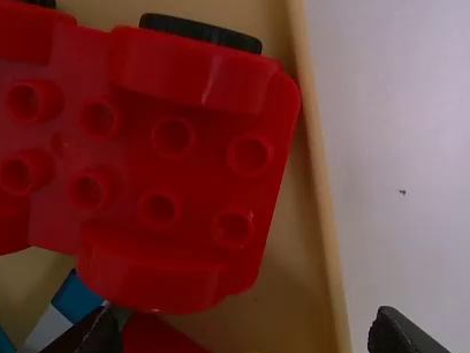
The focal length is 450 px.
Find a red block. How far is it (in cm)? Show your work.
Position in the image: (128, 149)
Opposite edges: (41, 245), (89, 29)
Span in pixels = √((89 − 41)² + (245 − 29)²) = 221 px
Physical span ≈ 5.0 cm
Depth = focal length × physical span / span in pixels = 450 × 5.0 / 221 = 10.2 cm
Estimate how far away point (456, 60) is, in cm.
10.9
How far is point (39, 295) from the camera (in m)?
0.13
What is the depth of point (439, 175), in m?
0.12
